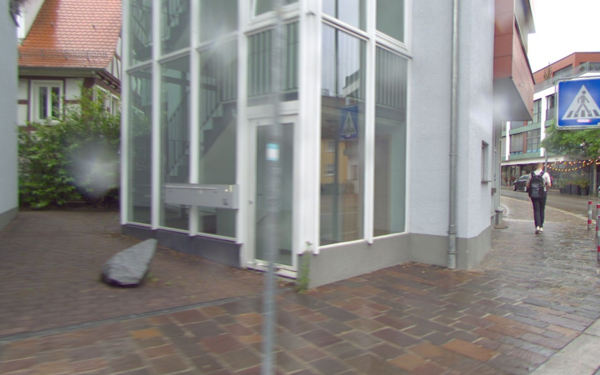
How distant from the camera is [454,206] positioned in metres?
6.86

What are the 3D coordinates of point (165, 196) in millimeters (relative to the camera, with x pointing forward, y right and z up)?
(7752, -2317, -154)

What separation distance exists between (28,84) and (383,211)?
1281cm

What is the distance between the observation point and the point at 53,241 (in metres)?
8.13

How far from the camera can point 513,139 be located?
49.9 m

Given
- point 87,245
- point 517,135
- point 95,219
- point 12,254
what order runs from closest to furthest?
point 12,254 → point 87,245 → point 95,219 → point 517,135

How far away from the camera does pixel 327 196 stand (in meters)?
8.92

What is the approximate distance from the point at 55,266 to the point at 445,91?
6320mm

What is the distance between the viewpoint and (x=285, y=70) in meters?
2.55

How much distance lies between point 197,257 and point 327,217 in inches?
114

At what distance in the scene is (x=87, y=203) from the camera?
13488 millimetres

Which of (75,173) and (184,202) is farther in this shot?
(75,173)

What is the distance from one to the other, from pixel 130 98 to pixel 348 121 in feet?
15.1

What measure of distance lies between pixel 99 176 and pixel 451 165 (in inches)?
396

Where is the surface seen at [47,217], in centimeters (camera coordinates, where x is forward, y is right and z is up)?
(1106, -613, -70)

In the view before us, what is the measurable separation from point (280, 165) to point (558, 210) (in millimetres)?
18783

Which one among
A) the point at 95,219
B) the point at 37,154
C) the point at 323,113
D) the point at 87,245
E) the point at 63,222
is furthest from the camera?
the point at 37,154

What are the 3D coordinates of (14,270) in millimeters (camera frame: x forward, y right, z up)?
(5910, -3698, -1042)

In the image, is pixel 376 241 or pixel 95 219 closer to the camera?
pixel 376 241

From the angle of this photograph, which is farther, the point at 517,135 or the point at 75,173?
the point at 517,135

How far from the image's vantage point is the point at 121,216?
29.2 ft

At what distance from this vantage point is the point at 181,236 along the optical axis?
298 inches

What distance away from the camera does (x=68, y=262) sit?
6384mm
